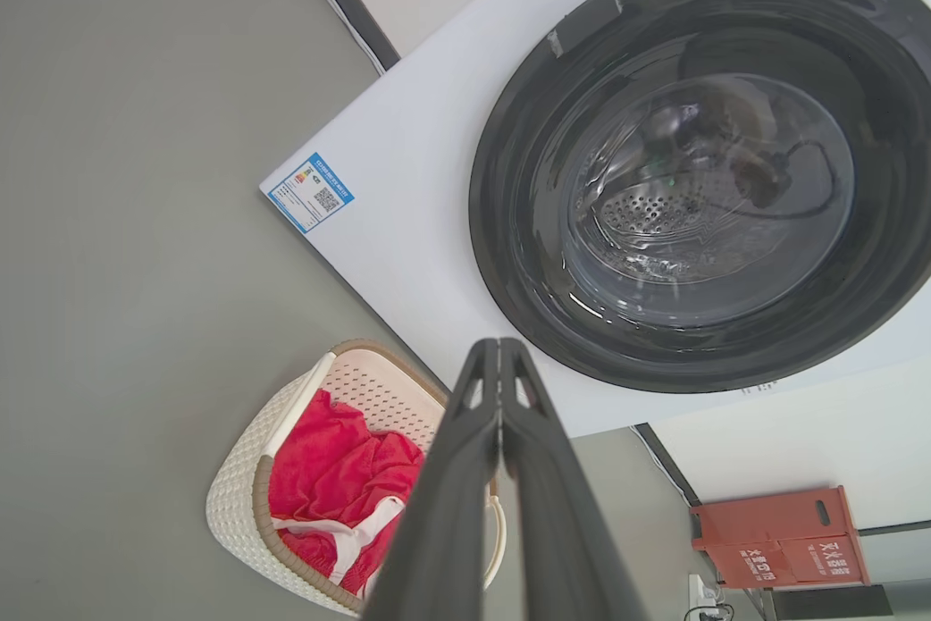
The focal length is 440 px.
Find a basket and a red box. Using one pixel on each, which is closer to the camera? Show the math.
Basket: pixel (242, 505), depth ~ 35.5 cm
Red box: pixel (779, 536), depth ~ 135.7 cm
Compare the depths: 35.5 < 135.7
Closer to the camera: basket
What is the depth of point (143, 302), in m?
0.445
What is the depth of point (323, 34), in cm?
85.2
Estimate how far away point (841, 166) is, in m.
0.424
